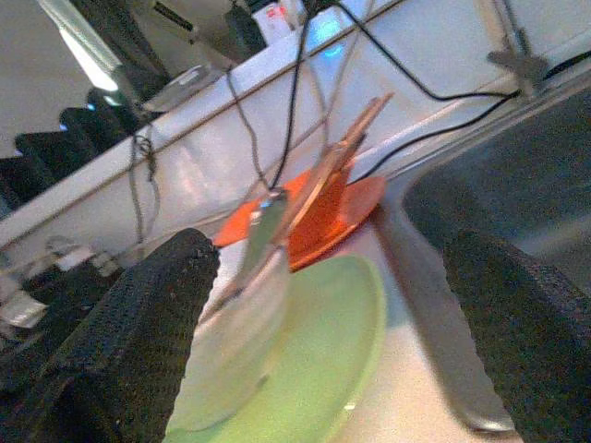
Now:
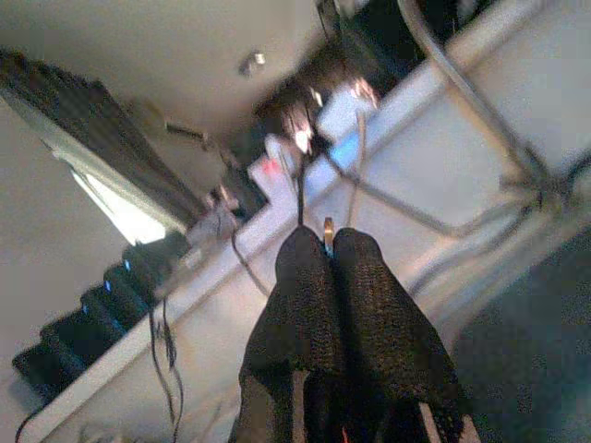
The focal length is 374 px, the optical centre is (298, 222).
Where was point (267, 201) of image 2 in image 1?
[265, 46]
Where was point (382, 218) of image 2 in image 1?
[373, 82]
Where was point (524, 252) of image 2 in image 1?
[491, 128]
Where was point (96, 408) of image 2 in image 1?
[66, 221]
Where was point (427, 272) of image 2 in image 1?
[401, 141]
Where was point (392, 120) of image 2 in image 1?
out of view
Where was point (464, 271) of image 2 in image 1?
[434, 144]
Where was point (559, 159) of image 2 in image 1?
[544, 58]
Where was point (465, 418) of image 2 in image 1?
on the gripper
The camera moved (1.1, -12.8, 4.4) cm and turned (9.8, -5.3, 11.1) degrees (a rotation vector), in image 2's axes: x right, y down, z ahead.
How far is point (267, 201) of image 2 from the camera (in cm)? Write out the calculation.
Match in image 1: (265, 46)
Lens distortion: small
With the camera's turn undone = (265, 46) rotated by (-9.8, 5.3, -11.1) degrees = (275, 125)
Shift in y = 125 − 201 = -76 px
Pixels from centre = 125 − 222 = -97 px
Depth = (focal length × move down − pixels from centre × move ahead) / shift = (374 × (-12.8) − (-97) × 4.4) / (-76) = (-4787.2 − (-426.8)) / (-76) = -4360.4 / (-76) = 57.4 cm
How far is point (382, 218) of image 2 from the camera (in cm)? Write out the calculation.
Match in image 1: (373, 82)
Lens distortion: small
With the camera's turn undone = (373, 82) rotated by (-9.8, 5.3, -11.1) degrees = (383, 134)
Shift in y = 134 − 218 = -84 px
Pixels from centre = 134 − 222 = -88 px
Depth = (focal length × move down − pixels from centre × move ahead) / shift = (374 × (-12.8) − (-88) × 4.4) / (-84) = (-4787.2 − (-387.2)) / (-84) = -4400 / (-84) = 52.4 cm
